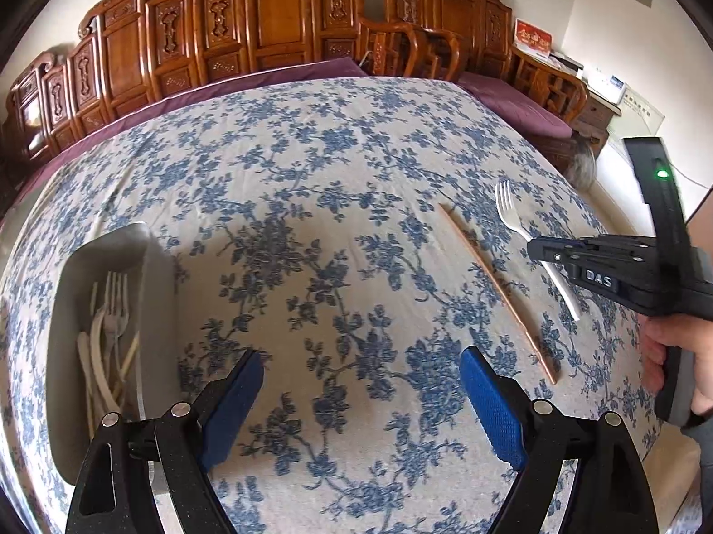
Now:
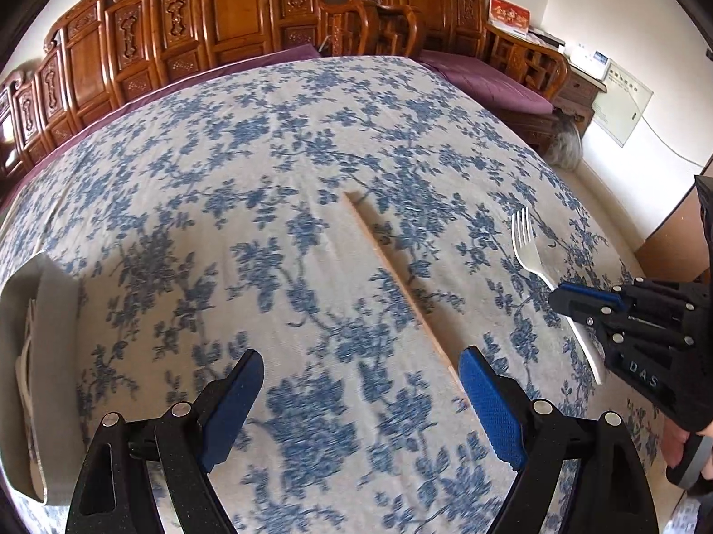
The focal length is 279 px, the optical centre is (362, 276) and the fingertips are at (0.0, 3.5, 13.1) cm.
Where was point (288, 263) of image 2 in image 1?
[408, 254]
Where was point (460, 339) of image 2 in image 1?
[530, 315]
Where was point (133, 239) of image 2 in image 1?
[242, 223]
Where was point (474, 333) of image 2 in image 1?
[537, 311]
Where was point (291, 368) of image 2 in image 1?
[423, 332]
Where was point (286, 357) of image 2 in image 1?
[418, 324]
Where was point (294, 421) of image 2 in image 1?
[428, 372]
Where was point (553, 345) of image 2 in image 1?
[585, 324]
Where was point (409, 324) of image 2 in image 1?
[497, 302]
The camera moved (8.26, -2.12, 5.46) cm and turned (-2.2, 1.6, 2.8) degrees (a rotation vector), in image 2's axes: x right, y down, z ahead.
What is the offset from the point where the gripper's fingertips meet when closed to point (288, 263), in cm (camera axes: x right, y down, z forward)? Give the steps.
Match in image 1: (408, 254)
Lens distortion: small
Without the rotation = (408, 254) rotated by (2.2, -1.6, -2.8) degrees = (399, 241)
Shift in x = 399 - 288 = 111 px
Pixels from centre = 399 - 362 = 37 px
Depth = (focal length · move right - pixels from centre · move ahead) / shift = (279 · 8.26 - 37 · 5.46) / 111 = (2304.54 - 202.02) / 111 = 2102.52 / 111 = 18.9 cm
Right of the camera = (x - centre x) · depth / focal length = (288 - 362) · 18.9 / 279 = -5.0 cm
Down from the camera = (y - centre y) · depth / focal length = (263 - 276) · 18.9 / 279 = -0.9 cm
From the fingertips = (right, down, depth) - fingertips = (-5.0, -0.9, 18.9) - (0.0, 3.5, 13.1) = (-5.0, -4.4, 5.8) cm
Would the fingertips close on that exact spot? no
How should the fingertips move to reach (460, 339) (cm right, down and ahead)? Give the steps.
Match in image 1: (530, 315)
Lens distortion: too large to triangulate
Depth ≈ 16.7 cm
Right of the camera ≈ 6.3 cm
Down from the camera ≈ 4.0 cm
From the fingertips = (right, down, depth) - fingertips = (6.3, 4.0, 16.7) - (0.0, 3.5, 13.1) = (6.3, 0.5, 3.6) cm
Would the fingertips close on that exact spot? no
